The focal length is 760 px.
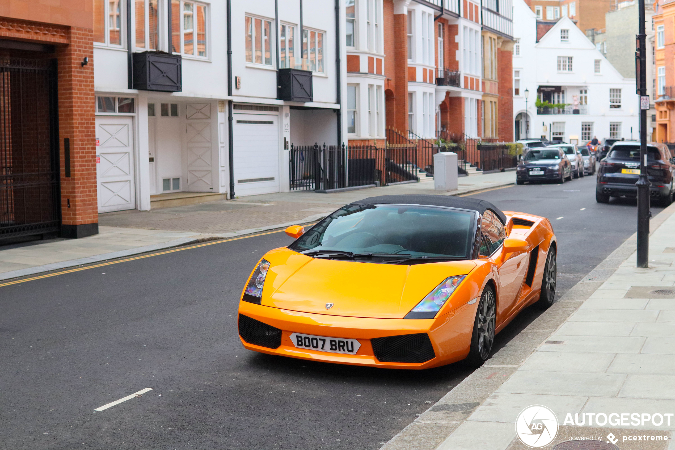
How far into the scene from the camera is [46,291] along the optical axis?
9.50 meters

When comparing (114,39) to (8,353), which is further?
(114,39)

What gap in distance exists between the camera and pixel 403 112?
1457 inches

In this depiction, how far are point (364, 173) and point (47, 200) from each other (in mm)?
16166

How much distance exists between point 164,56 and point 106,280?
11057 millimetres

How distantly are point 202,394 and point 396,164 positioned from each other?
2797 centimetres

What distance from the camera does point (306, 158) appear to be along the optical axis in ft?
90.5

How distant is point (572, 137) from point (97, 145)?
68.6 metres

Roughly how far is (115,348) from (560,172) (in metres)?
28.7

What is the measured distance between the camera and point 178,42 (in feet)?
70.3

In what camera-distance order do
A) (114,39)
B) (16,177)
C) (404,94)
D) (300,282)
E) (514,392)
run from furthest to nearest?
(404,94) > (114,39) > (16,177) > (300,282) > (514,392)

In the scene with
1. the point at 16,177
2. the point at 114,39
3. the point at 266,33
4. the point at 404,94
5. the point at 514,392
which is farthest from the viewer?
the point at 404,94

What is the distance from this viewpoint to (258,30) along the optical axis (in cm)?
2480

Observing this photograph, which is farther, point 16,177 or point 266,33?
point 266,33

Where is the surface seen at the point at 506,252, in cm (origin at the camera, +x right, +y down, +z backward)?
(155, 26, -696)

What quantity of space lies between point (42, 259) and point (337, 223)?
272 inches

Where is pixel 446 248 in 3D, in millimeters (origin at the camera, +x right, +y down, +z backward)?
(928, 202, -6477)

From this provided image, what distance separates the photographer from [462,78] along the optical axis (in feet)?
145

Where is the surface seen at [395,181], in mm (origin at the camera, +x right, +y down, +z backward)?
(2404, -1823, -31594)

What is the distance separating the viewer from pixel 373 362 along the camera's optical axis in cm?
553

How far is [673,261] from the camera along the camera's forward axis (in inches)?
426

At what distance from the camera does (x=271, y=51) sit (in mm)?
25359

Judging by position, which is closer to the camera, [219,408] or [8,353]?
[219,408]
